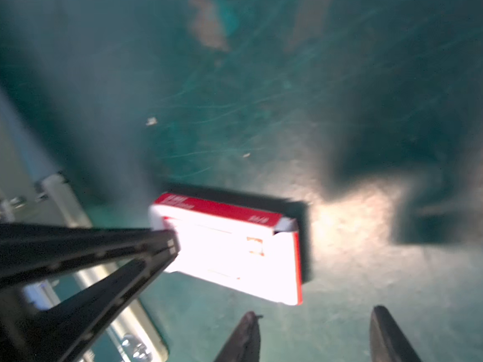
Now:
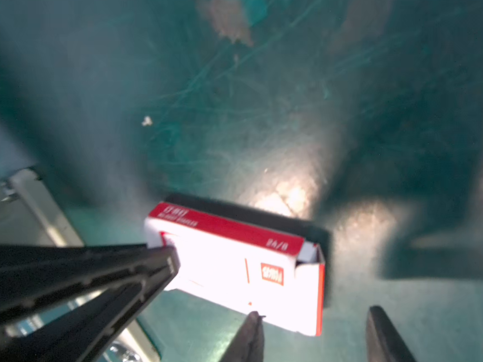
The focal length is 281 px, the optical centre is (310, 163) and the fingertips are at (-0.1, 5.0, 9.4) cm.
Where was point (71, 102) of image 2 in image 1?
[92, 111]
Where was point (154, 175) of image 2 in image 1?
[158, 169]
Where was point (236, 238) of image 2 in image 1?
[224, 216]
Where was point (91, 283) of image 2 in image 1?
[104, 255]
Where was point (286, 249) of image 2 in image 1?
[265, 222]
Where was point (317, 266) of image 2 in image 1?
[291, 234]
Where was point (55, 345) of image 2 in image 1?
[74, 313]
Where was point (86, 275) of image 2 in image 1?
[100, 248]
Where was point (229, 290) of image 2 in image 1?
[222, 267]
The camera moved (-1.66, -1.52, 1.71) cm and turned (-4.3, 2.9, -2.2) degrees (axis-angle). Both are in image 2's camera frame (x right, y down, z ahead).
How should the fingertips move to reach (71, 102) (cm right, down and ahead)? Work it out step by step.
In image 1: (92, 111)
Lens distortion: small
Corrected for the turn = (92, 111) rotated by (4.3, -2.9, 2.2) degrees = (67, 77)
Parallax in y = 77 - 102 = -25 px
Pixels from centre = 77 - 163 = -86 px
Depth = (focal length * move down - pixels from centre * move ahead) / parallax = (281 * (-1.52) - (-86) * 1.71) / (-25) = (-427.12 - (-147.06)) / (-25) = -280.06 / (-25) = 11.2 cm
Right of the camera: about -9.6 cm
Down from the camera: about -2.3 cm
Offset = (right, down, depth) - fingertips = (-9.6, -2.3, 11.2) - (-0.1, 5.0, 9.4) = (-9.5, -7.3, 1.8) cm
Is that point where the fingertips would close? no
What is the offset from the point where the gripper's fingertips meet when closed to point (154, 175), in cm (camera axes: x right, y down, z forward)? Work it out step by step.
In image 1: (158, 169)
Lens distortion: small
Corrected for the turn = (158, 169) rotated by (4.3, -2.9, 2.2) degrees = (139, 141)
Parallax in y = 141 - 175 = -34 px
Pixels from centre = 141 - 163 = -22 px
Depth = (focal length * move down - pixels from centre * move ahead) / parallax = (281 * (-1.52) - (-22) * 1.71) / (-34) = (-427.12 - (-37.62)) / (-34) = -389.5 / (-34) = 11.5 cm
Right of the camera = (x - centre x) * depth / focal length = (154 - 310) * 11.5 / 281 = -6.4 cm
Down from the camera = (y - centre y) * depth / focal length = (175 - 163) * 11.5 / 281 = 0.5 cm
Offset = (right, down, depth) - fingertips = (-6.4, 0.5, 11.5) - (-0.1, 5.0, 9.4) = (-6.3, -4.5, 2.1) cm
Is that point where the fingertips would close? no
